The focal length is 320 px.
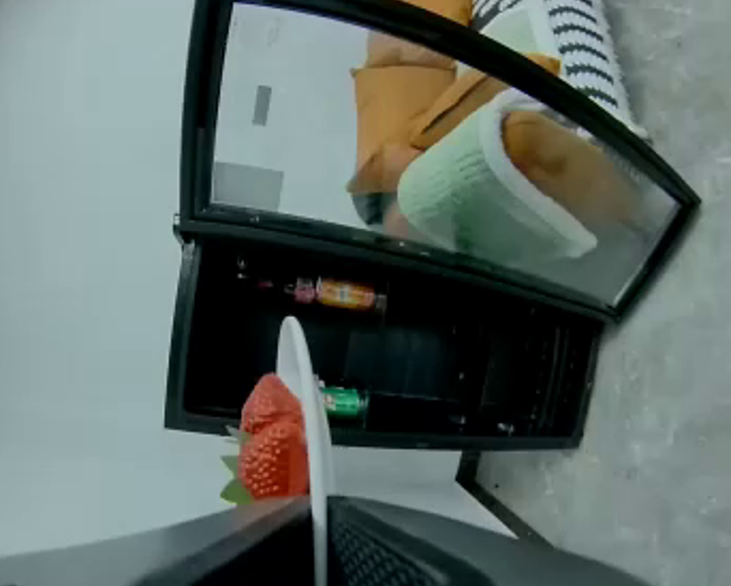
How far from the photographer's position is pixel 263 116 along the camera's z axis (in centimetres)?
44.2

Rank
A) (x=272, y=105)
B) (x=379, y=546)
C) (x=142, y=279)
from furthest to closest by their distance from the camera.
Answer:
(x=142, y=279)
(x=272, y=105)
(x=379, y=546)

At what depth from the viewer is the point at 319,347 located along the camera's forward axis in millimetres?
797

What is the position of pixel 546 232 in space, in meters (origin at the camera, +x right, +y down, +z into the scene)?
(0.390, -0.138, 0.671)

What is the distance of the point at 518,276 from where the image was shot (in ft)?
2.12

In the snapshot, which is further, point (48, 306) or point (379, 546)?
point (48, 306)

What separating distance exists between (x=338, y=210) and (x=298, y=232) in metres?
0.09

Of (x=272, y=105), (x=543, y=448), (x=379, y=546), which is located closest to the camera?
(x=379, y=546)

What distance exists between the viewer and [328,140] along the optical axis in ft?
1.63

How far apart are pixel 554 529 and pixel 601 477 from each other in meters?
0.23

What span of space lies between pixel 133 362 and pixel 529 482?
1.36 meters

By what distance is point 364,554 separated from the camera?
7.5 centimetres

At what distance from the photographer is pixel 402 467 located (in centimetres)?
106.3

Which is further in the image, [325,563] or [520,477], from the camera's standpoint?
[520,477]

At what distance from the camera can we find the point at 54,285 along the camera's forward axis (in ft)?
2.62

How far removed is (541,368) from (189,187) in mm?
932

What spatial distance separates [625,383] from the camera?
724 millimetres

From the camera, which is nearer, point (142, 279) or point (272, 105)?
point (272, 105)

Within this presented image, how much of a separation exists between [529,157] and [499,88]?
0.14m

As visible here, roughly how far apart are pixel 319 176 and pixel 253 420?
1.480ft

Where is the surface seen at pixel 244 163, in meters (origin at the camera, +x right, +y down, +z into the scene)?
(-0.181, -0.205, 0.471)

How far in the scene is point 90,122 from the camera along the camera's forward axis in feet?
2.83

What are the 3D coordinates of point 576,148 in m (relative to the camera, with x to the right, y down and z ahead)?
(0.390, -0.275, 0.545)
